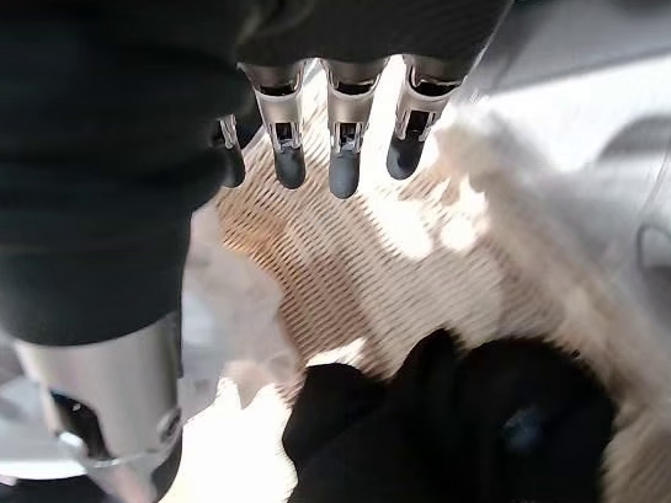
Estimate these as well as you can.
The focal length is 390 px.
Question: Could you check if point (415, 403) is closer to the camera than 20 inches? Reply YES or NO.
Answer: YES.

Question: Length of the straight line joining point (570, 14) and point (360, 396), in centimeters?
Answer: 28.0 centimeters.

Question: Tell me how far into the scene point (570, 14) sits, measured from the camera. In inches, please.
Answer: 10.8 inches.

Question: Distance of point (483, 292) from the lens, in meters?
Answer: 0.274 meters.

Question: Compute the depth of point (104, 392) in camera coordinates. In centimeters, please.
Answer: 7.0 centimeters.

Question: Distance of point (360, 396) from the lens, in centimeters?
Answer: 25.5 centimeters.

